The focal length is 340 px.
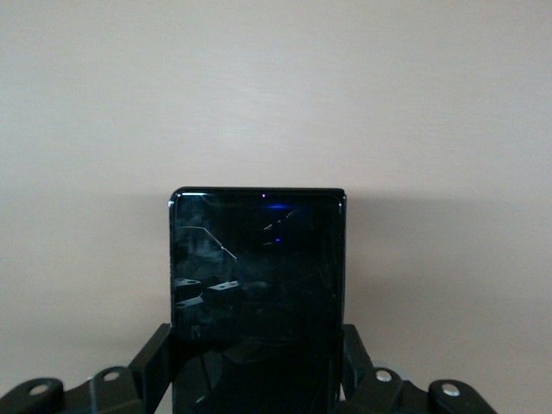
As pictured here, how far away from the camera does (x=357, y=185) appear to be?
20.4cm

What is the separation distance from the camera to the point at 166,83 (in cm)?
19.5

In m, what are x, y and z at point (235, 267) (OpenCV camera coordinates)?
(-0.017, 0.022, 0.131)

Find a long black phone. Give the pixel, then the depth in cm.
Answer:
(256, 276), 13.2 cm

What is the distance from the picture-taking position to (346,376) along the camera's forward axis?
132mm

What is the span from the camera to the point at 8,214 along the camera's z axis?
21.0cm

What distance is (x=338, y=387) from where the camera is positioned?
0.136m

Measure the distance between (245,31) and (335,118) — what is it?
0.234 feet

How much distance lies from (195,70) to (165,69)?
0.70 inches

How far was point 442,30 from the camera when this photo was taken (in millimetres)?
188

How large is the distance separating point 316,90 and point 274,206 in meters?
0.097

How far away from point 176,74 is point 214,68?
0.074 feet

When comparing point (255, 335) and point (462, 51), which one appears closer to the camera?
point (255, 335)

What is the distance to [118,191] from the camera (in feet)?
0.679

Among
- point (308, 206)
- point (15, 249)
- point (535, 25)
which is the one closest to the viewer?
point (308, 206)

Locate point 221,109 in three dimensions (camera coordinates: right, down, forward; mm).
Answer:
(-34, -60, 198)

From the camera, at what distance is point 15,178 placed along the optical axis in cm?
20.6

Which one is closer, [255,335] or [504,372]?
[255,335]
